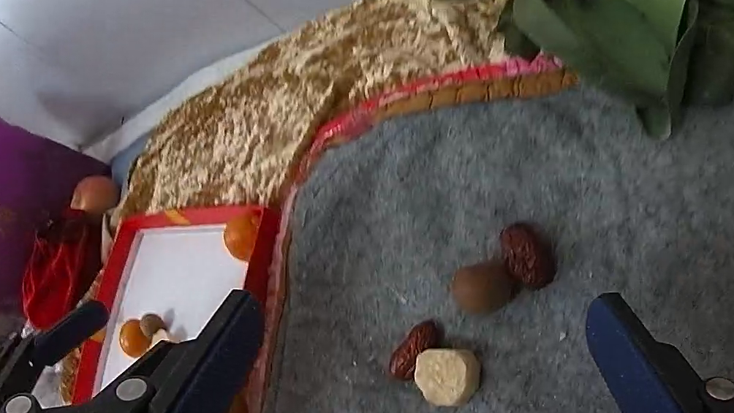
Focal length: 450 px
Input: Suppose a half-photo thumbnail must exclude the brown round fruit at pixel (481, 286). Which half, left or right, should it show?
Output: Left.
Input: Rejecting the object shown lower in the frame, which of the brown round fruit at pixel (481, 286) or the pale cake at pixel (447, 378) would be chosen?
Output: The brown round fruit.
Input: If the camera had to dodge the brown round fruit at pixel (481, 286), which way should it dodge, left or right?
Output: Left.
